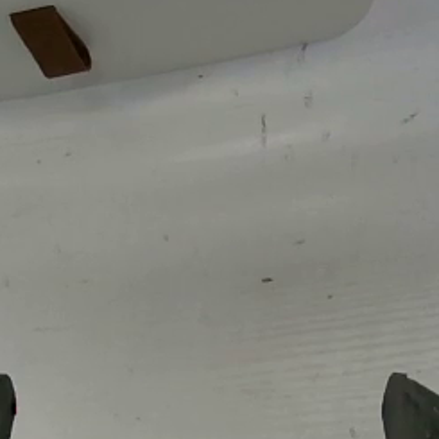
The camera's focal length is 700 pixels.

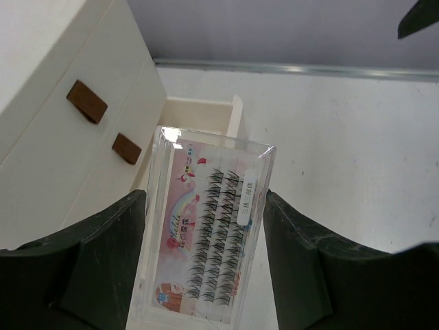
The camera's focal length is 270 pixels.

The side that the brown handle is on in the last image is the left.
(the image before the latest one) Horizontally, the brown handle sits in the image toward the left.
